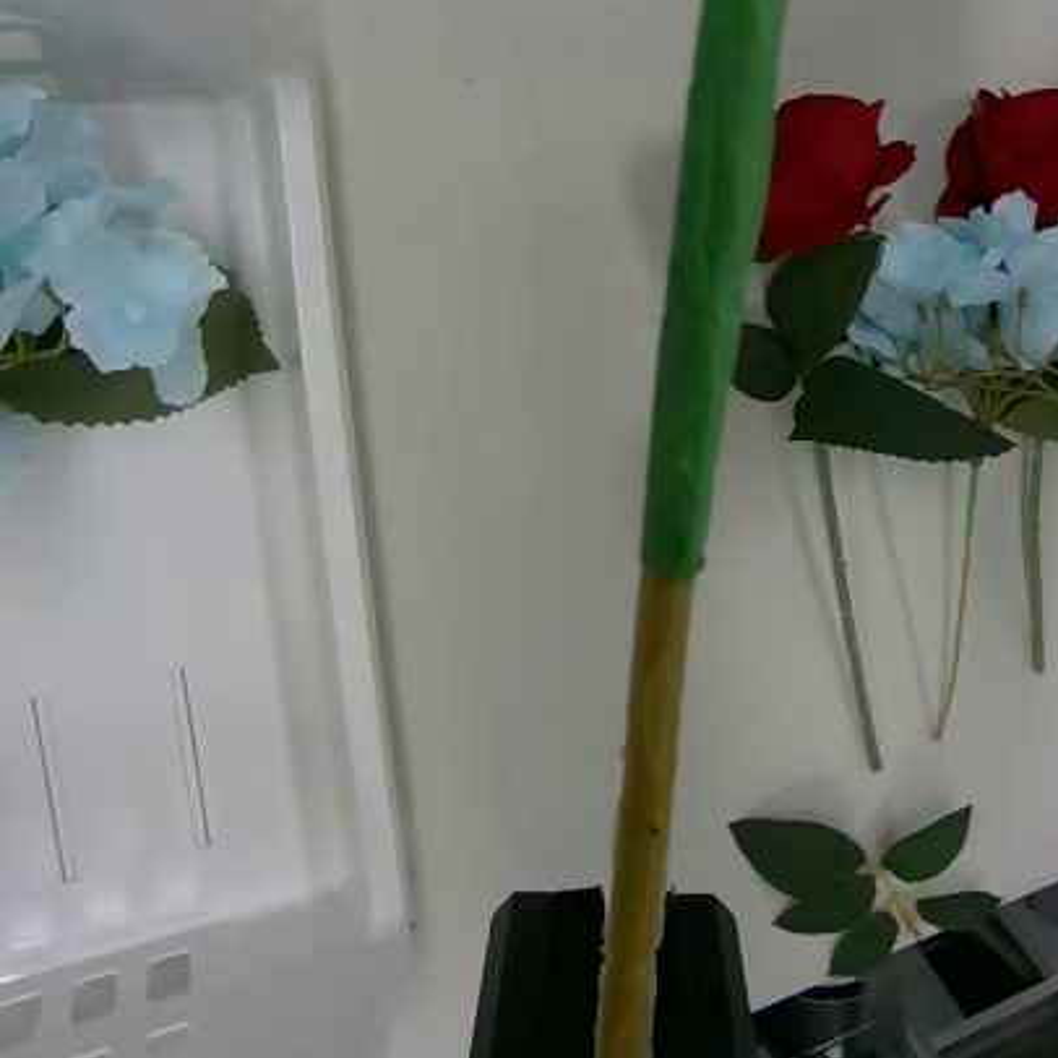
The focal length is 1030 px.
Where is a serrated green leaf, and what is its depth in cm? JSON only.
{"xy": [926, 856], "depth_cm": 52.2}
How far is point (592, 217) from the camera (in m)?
0.44
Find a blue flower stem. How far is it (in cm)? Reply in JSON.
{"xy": [871, 738], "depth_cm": 52.9}
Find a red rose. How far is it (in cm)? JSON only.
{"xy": [827, 165], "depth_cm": 40.9}
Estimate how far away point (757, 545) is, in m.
0.49
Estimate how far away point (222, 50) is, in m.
0.32
